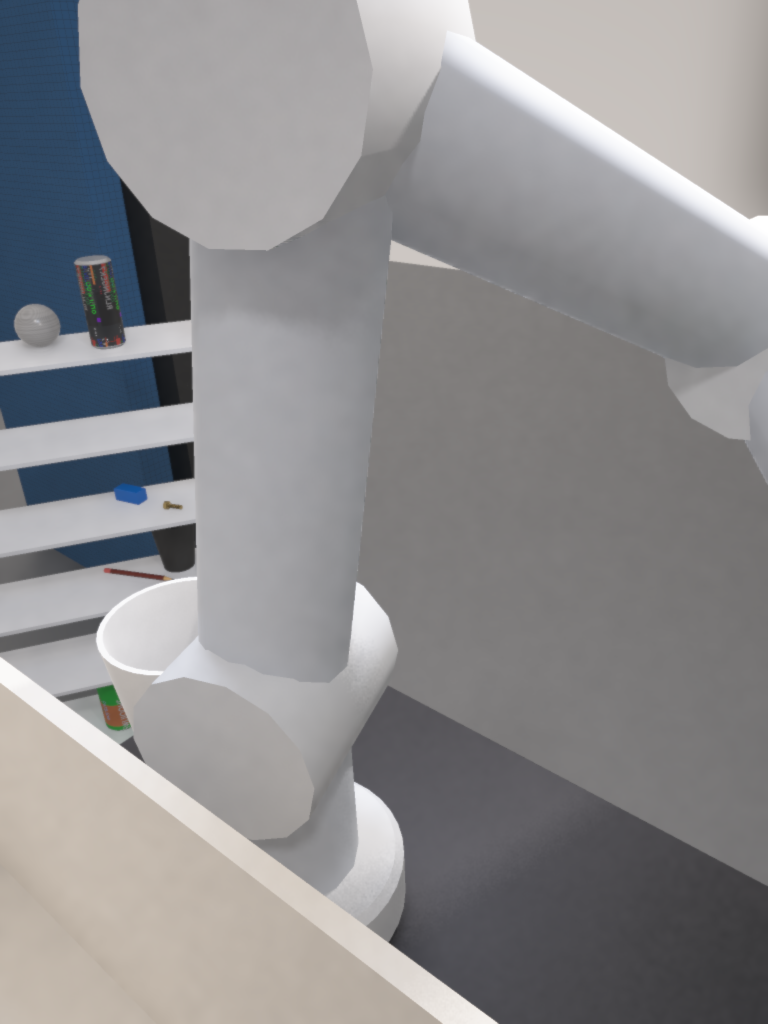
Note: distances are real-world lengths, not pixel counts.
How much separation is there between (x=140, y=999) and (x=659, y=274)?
1.222 ft

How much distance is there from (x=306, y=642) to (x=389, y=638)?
0.073 m

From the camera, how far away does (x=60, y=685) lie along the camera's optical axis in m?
1.491

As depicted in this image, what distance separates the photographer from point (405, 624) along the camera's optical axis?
6.161 ft

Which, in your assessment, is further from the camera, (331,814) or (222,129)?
(331,814)

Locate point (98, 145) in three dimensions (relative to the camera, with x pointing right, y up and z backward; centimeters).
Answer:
(-51.6, 66.2, -148.5)

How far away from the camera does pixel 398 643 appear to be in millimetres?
1816

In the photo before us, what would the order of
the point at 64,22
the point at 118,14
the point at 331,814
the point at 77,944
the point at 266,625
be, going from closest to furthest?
the point at 118,14 → the point at 266,625 → the point at 331,814 → the point at 77,944 → the point at 64,22

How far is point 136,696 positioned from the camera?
419 mm

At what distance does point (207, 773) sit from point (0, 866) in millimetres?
196

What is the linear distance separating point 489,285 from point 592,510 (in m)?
2.814

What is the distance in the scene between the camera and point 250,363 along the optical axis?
0.249 metres

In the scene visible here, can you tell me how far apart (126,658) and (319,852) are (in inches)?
6.56

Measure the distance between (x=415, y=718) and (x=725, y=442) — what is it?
96.78 inches

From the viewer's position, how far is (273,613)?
0.297 metres

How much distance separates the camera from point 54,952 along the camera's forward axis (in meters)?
0.396

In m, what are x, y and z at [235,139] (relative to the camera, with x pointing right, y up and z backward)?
(-0.037, 0.093, -0.205)

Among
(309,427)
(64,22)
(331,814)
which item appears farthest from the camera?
(64,22)

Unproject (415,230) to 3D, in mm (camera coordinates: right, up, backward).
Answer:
(10, 88, -256)

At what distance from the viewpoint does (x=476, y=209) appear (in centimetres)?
25.0

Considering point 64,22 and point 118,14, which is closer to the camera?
point 118,14

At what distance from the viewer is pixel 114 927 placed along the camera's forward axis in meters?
0.347
